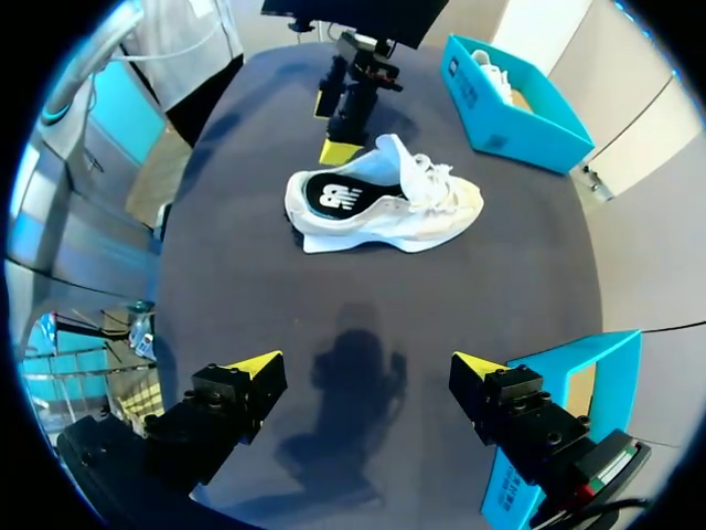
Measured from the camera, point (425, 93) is 0.44 m away.
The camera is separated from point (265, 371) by 0.08 m.
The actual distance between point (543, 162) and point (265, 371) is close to 0.62 m.
